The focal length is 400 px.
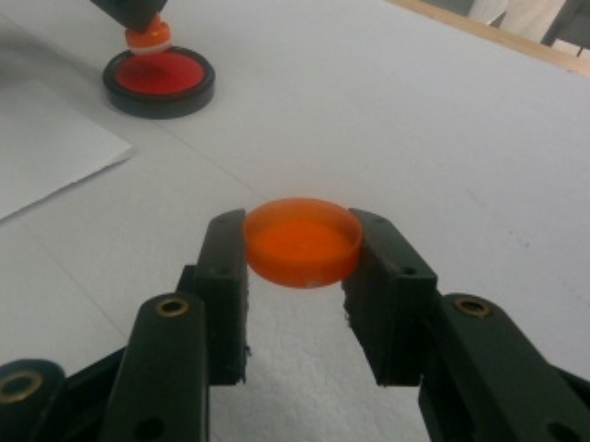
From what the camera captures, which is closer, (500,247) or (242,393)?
(242,393)

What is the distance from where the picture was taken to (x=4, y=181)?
0.600 feet

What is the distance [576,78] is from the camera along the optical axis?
0.339 metres

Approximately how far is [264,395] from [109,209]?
11.0 cm

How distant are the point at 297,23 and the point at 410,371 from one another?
1.103 feet

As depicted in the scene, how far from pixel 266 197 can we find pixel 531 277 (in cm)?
12.8

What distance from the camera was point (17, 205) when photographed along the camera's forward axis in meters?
0.174

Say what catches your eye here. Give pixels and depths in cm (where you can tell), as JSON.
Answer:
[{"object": "flat round orange lid", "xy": [305, 245]}, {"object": "orange stamp", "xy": [150, 37], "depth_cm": 21.9}]

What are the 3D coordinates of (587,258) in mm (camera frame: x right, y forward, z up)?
(141, 205, -18)

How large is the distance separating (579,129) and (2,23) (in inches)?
16.65

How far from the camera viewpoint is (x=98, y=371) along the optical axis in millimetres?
63

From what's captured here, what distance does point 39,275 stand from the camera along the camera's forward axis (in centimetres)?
15.3

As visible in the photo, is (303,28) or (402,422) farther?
(303,28)

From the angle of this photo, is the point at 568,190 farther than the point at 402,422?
Yes

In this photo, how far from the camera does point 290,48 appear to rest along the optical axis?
1.025ft

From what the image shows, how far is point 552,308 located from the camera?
0.596 ft

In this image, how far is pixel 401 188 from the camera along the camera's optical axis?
0.723 feet

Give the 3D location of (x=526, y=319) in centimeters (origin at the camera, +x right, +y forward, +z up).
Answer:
(9.6, 17.6, -4.1)
